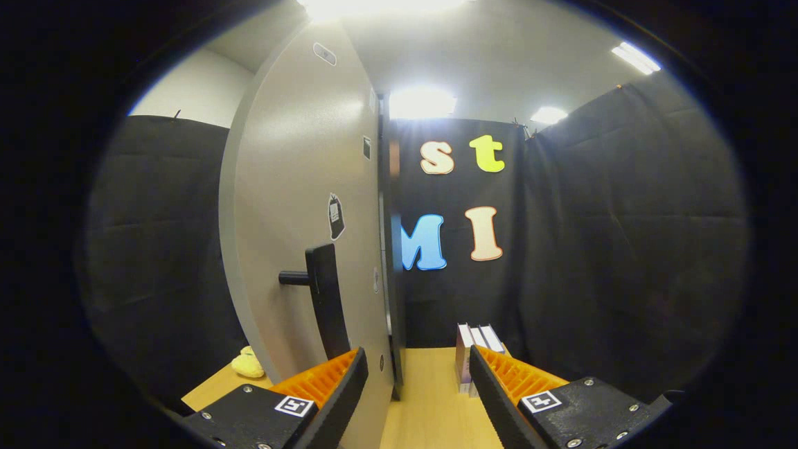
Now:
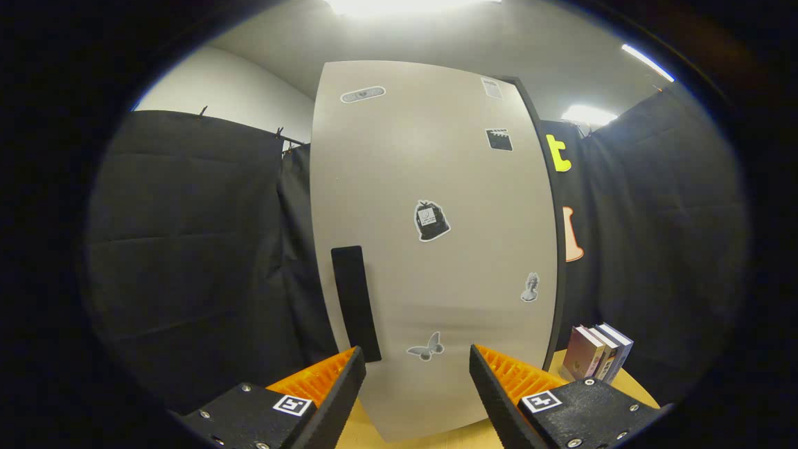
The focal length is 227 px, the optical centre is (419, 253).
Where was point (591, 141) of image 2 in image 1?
[533, 142]
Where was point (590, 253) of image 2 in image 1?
[510, 253]
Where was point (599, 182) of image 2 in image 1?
[533, 184]
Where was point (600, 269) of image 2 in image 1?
[522, 270]
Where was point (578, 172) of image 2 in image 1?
[512, 173]
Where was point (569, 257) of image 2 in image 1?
[479, 256]
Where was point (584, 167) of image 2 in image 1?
[520, 168]
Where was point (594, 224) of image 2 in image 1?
[520, 226]
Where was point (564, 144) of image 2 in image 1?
[502, 145]
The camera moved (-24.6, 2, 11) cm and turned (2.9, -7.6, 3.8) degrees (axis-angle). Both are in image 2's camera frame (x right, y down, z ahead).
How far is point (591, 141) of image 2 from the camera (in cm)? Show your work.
In image 1: (533, 142)
Lens distortion: too large to triangulate
Estimated depth ≈ 83.9 cm
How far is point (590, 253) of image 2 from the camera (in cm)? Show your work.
In image 1: (510, 253)
Lens distortion: too large to triangulate
Estimated depth ≈ 88.4 cm
